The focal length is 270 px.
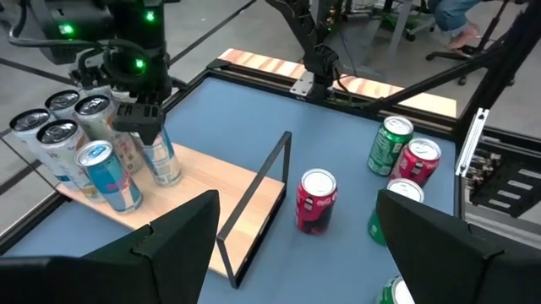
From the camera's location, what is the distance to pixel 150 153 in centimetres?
46.5

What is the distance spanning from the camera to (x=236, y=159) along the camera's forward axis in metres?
0.65

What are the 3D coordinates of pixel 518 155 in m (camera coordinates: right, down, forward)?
(0.568, 0.003, 0.624)

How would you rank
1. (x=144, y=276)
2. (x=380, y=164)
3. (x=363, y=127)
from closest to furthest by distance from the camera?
(x=144, y=276), (x=380, y=164), (x=363, y=127)

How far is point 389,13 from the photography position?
2.98 m

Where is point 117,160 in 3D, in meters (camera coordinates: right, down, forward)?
(-0.239, 0.008, 0.421)

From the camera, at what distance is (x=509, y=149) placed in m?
0.63

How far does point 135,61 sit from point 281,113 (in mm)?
469

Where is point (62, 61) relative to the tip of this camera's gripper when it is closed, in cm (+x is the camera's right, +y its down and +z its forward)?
(-23.4, -11.9, 17.9)

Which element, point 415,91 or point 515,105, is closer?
point 415,91

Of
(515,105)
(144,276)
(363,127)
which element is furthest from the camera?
(515,105)

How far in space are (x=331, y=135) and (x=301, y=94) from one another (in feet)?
0.54

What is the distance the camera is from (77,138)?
0.41 m

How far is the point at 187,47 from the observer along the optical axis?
2817 mm

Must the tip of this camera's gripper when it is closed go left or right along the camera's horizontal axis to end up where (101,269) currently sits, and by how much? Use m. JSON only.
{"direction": "left", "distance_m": 0.038}

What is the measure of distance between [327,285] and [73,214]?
0.51 metres

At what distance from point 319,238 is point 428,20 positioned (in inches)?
139.66

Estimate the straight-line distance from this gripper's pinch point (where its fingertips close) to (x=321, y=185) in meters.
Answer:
0.33

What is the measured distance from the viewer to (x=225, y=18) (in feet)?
11.07

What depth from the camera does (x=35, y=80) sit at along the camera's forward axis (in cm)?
238.7

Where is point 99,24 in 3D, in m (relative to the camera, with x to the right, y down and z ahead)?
(-0.182, -0.137, 0.284)

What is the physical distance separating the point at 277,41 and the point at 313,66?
8.037 ft

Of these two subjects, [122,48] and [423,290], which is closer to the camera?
[423,290]

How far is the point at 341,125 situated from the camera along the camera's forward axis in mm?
725

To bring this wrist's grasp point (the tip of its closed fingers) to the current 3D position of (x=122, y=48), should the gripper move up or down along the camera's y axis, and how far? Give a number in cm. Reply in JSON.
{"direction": "up", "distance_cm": 14.1}

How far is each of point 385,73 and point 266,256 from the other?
7.402ft

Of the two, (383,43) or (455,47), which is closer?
(455,47)
